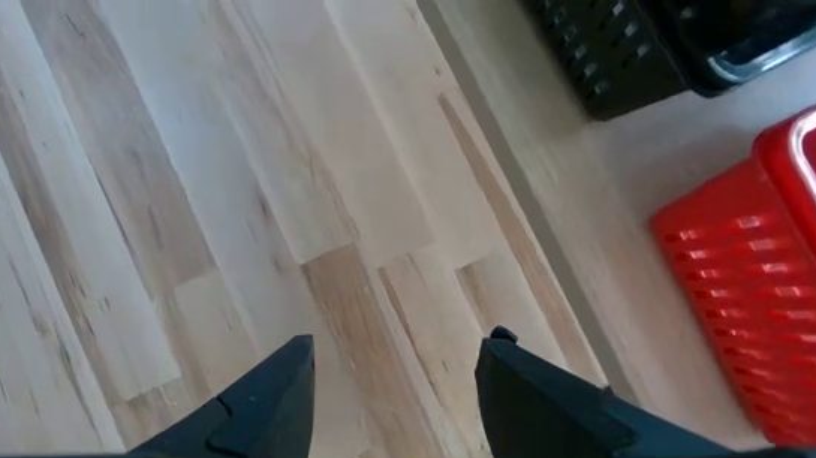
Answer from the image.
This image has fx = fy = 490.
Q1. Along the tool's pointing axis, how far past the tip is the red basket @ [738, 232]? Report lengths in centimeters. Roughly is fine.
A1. 4

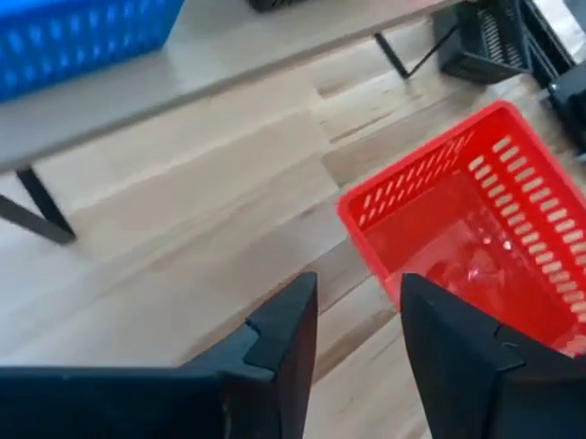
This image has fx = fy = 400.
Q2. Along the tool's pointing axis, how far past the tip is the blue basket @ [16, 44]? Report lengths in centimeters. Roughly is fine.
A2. 6

